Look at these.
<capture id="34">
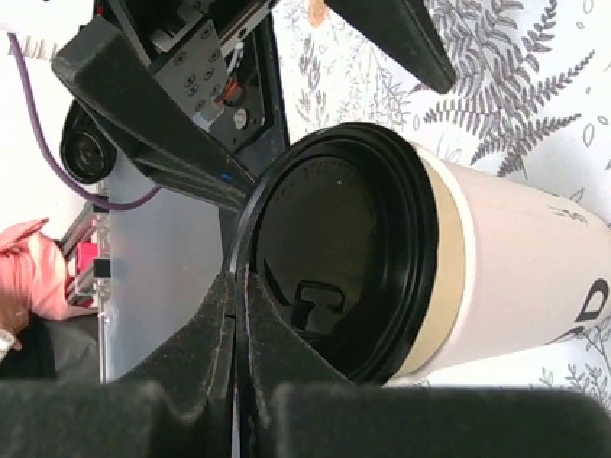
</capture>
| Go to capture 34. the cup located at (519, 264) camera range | 19.2 centimetres |
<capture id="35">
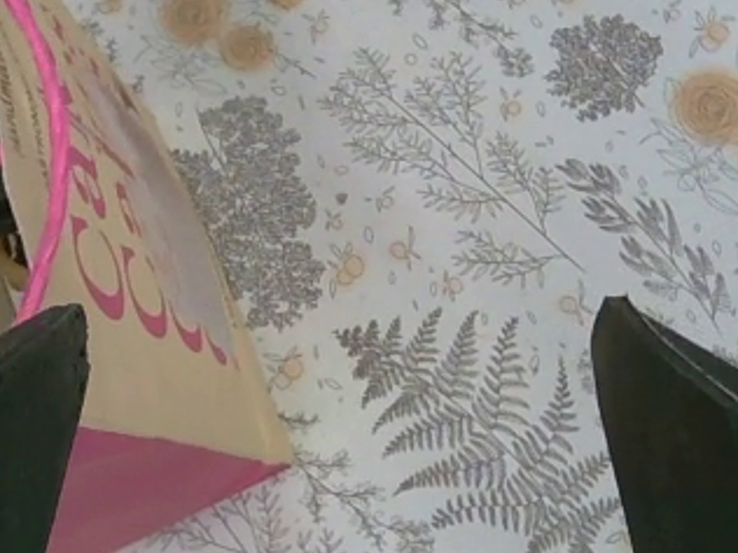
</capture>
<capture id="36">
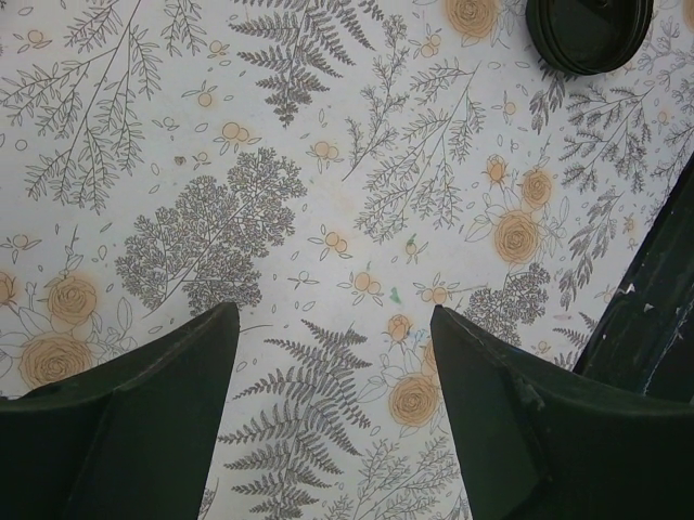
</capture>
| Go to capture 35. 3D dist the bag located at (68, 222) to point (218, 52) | 30.0 centimetres |
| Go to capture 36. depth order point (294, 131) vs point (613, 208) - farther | point (613, 208) |
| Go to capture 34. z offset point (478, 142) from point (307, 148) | 13.9 centimetres |
